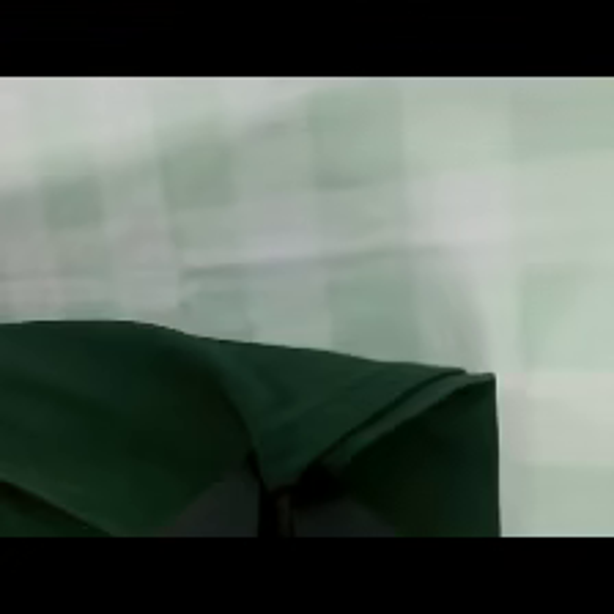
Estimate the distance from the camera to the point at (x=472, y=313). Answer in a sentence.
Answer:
The point at (x=472, y=313) sits about 0.266 metres away.
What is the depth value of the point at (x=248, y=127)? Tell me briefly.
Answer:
Looks like 0.291 metres.
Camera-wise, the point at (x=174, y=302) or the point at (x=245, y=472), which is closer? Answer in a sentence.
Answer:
That would be the point at (x=245, y=472).
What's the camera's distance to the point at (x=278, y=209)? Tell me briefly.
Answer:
Somewhere near 0.295 metres.
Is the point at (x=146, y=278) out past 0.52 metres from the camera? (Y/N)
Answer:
N
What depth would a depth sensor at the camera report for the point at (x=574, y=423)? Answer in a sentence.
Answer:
The camera is 0.259 metres from the point at (x=574, y=423).
